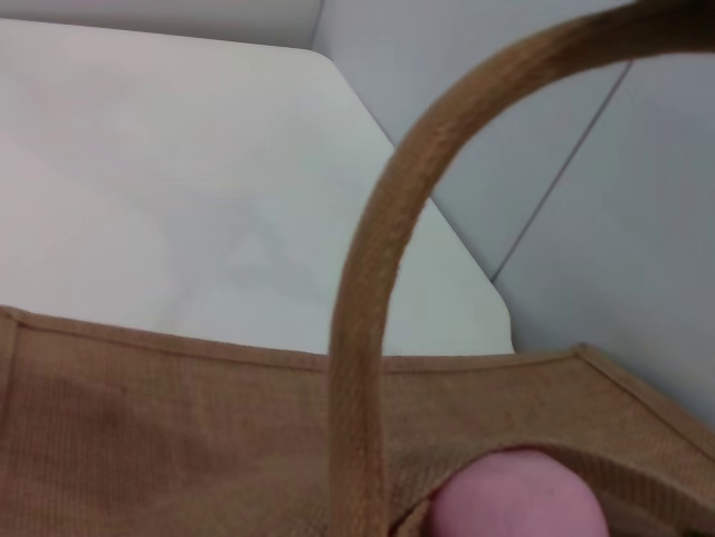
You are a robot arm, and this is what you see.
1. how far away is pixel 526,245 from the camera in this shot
52.2cm
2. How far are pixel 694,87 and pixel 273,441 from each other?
31.0cm
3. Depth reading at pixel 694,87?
39.4cm
